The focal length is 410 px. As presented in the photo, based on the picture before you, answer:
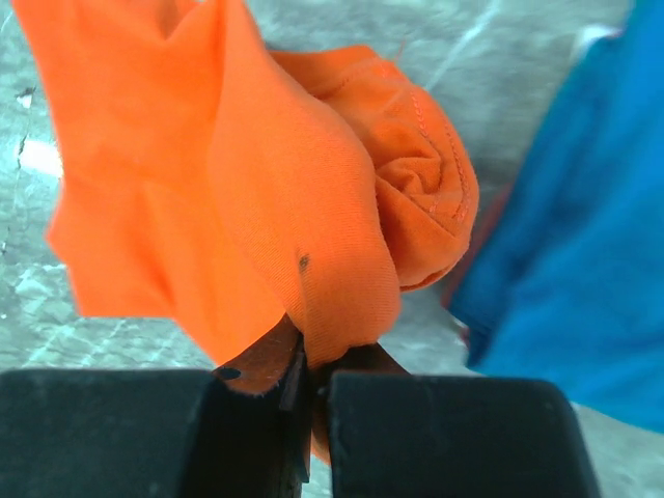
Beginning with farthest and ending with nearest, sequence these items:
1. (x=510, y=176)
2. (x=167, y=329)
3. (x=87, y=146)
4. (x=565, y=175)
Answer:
(x=167, y=329) > (x=510, y=176) > (x=87, y=146) > (x=565, y=175)

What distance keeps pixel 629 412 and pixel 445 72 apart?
231 mm

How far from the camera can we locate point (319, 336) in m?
0.095

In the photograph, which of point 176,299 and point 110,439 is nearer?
point 110,439

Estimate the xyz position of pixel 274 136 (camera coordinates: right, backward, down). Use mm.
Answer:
(-19, -121, -33)

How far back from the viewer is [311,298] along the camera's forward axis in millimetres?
102

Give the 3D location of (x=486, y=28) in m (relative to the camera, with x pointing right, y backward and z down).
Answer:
(0.085, -0.237, -0.128)

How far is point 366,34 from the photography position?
9.38 inches

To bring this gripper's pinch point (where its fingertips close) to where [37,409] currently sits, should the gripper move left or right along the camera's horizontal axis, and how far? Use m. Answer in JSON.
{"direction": "left", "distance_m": 0.019}

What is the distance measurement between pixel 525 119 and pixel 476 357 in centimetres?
15.0

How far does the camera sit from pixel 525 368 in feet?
0.762

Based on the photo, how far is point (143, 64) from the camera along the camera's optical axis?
21.2 centimetres

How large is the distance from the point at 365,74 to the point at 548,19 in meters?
0.125

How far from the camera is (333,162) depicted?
0.365 feet

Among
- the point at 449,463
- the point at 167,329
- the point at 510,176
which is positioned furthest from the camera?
the point at 167,329

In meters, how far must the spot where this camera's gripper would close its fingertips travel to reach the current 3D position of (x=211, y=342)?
0.135

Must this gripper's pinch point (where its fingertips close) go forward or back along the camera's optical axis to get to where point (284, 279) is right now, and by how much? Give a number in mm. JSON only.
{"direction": "back", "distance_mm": 39}

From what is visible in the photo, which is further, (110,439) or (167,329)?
(167,329)

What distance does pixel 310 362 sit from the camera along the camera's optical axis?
0.086 m

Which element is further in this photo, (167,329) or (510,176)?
(167,329)

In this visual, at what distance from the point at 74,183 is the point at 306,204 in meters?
0.200

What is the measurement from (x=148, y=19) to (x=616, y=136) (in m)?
0.236

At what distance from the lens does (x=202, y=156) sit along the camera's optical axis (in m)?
0.226

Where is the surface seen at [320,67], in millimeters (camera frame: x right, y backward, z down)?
(-11, -219, -96)

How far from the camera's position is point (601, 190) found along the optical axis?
0.197 m

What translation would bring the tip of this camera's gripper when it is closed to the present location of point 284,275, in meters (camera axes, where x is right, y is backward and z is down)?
(-0.010, 0.039, -0.011)

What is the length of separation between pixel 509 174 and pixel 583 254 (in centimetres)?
7.6
